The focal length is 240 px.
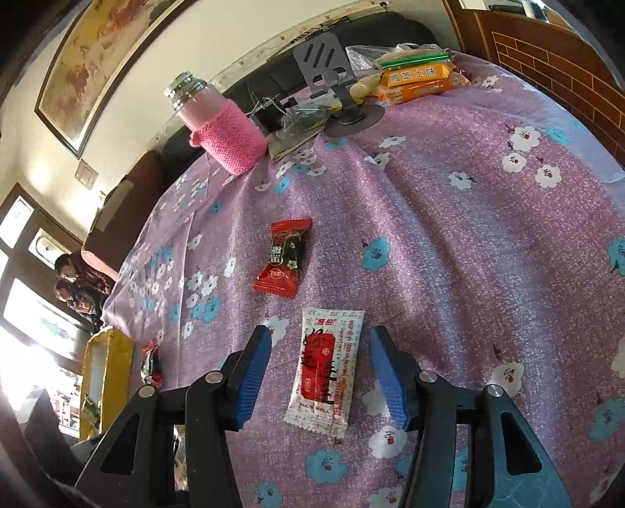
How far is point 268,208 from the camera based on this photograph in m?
0.24

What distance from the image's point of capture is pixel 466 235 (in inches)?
4.67

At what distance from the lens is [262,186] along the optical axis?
0.868 feet

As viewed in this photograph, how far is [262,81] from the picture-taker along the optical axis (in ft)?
3.24

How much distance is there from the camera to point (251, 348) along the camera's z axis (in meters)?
0.10

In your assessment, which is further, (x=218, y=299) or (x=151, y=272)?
(x=151, y=272)

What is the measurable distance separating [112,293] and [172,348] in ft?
1.22

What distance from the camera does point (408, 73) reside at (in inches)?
7.56

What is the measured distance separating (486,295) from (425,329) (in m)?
0.04

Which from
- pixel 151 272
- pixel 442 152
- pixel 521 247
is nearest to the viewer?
pixel 521 247

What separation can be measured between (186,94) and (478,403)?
0.39 metres

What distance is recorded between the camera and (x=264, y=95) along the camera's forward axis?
1041mm

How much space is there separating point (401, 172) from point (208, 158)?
0.50 metres

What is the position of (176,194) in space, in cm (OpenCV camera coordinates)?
(-36.3, -19.1, 51.7)

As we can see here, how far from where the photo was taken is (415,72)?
18.7cm

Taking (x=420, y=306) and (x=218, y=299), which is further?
(x=218, y=299)

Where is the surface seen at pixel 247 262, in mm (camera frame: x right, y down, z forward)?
(-63, -6, 208)

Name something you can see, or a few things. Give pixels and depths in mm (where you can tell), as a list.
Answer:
- phone stand [332, 74]: 209 mm
- yellow box [106, 375]
- pink-sleeved bottle [219, 125]: 261 mm
